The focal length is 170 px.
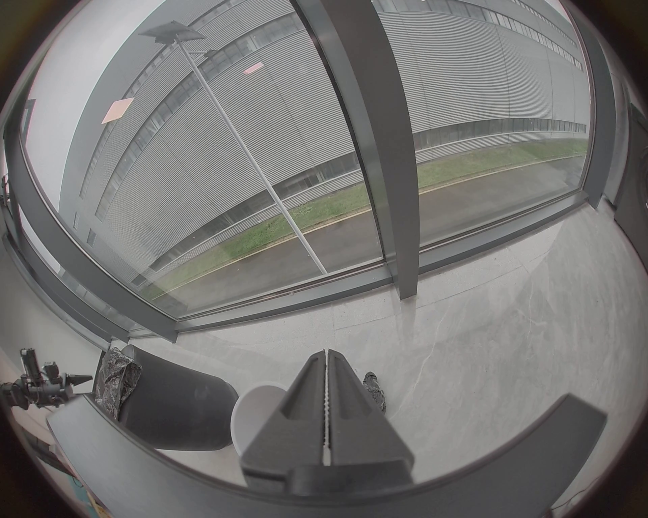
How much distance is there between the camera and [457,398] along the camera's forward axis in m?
0.33
